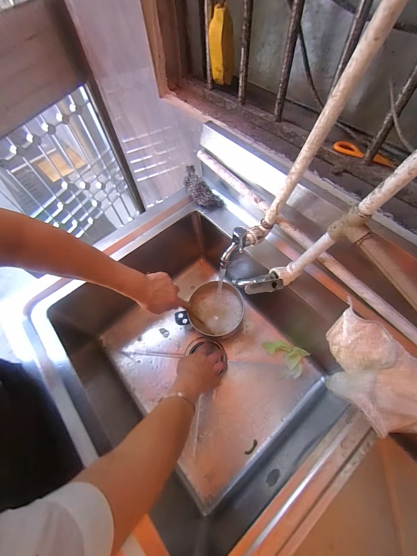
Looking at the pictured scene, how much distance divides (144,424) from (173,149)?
122.7 cm

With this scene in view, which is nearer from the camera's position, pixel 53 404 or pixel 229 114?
pixel 53 404

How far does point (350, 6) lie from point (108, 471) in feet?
2.399

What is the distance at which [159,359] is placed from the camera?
64.6 cm

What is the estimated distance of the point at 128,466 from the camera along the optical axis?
0.263m

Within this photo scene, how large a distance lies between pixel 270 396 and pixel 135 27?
0.928 metres

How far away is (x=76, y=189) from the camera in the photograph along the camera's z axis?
102.6 cm

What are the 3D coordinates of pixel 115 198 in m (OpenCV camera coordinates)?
(-0.487, -0.418, 1.230)

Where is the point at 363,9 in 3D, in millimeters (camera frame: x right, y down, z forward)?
(209, -361, 316)

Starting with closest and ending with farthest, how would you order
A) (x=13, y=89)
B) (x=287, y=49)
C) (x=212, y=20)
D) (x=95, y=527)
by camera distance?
(x=95, y=527) → (x=287, y=49) → (x=212, y=20) → (x=13, y=89)

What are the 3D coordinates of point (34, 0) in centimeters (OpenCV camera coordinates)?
(-50.5, -80.4, 68.1)

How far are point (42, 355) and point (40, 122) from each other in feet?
2.668

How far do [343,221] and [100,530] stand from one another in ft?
1.374

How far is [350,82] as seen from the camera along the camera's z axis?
0.247m

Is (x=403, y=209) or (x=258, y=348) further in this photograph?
(x=258, y=348)

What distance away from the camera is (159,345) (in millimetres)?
663

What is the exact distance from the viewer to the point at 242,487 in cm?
49.1

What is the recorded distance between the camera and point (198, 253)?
75.9 cm

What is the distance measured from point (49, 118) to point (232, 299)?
89.6cm

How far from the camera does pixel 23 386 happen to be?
407 millimetres

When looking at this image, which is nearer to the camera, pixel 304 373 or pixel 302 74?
pixel 302 74

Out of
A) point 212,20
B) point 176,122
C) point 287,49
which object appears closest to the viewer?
point 287,49

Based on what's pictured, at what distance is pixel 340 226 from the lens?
33.3 cm
